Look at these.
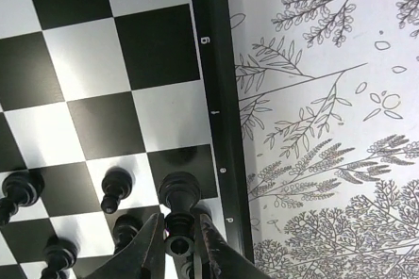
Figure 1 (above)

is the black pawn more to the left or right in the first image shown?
left

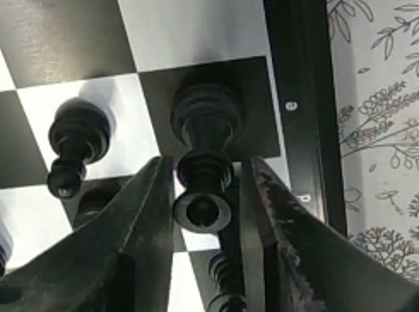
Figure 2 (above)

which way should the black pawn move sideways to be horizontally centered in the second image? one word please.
right

